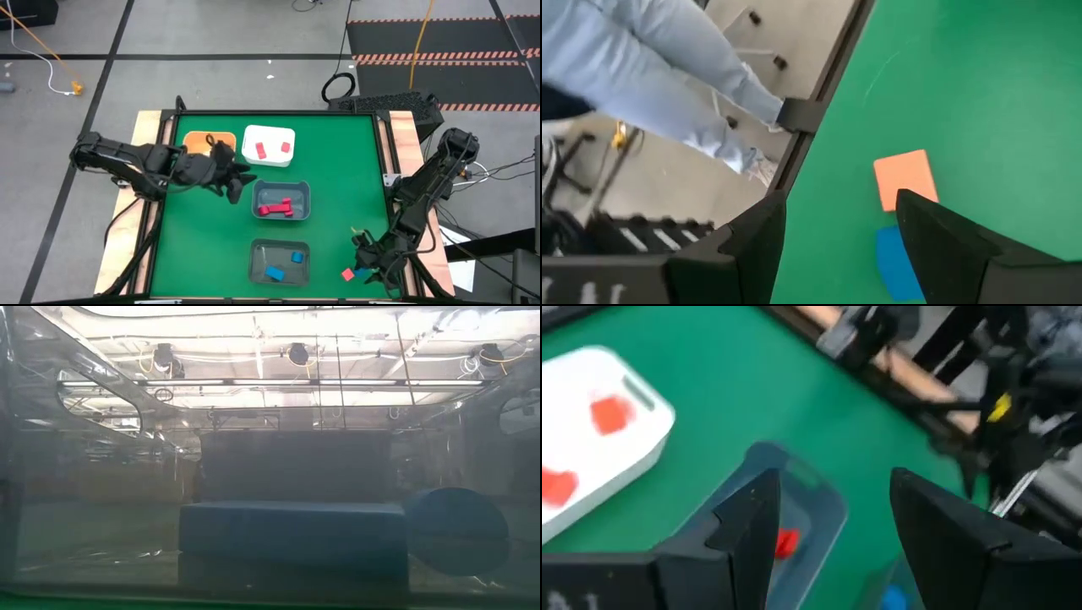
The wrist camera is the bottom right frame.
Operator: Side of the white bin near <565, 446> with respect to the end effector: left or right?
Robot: left
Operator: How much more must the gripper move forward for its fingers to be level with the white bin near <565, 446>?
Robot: 253 mm
